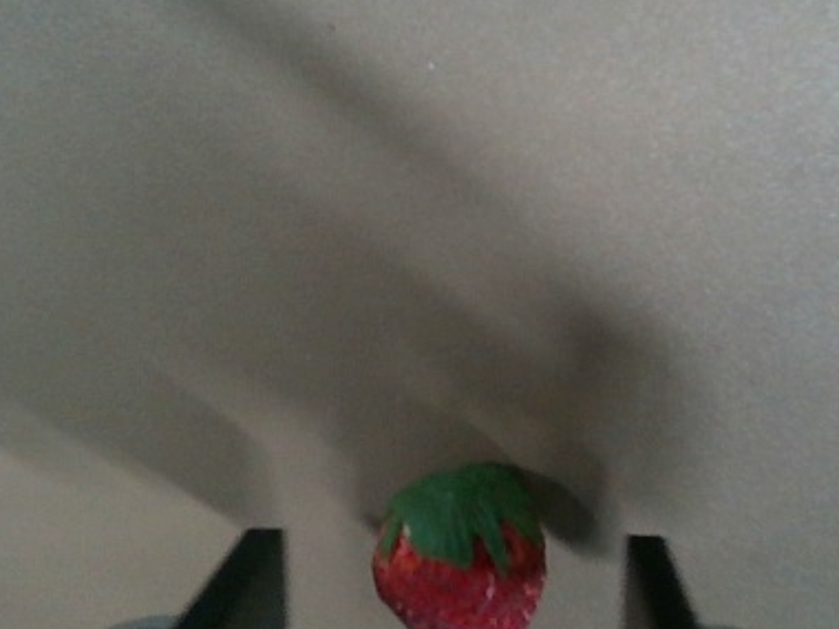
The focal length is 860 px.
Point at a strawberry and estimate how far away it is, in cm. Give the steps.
Location: (460, 557)
Edges: (384, 523), (536, 599)
Apparent size = √((536 - 384)² + (599 - 523)²) = 170 px
Physical size ≈ 3.1 cm
Depth = focal length × physical size / apparent size = 860 × 3.1 / 170 = 15.7 cm
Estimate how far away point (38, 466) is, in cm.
17.3
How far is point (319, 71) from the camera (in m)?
0.139
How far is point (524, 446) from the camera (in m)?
0.160
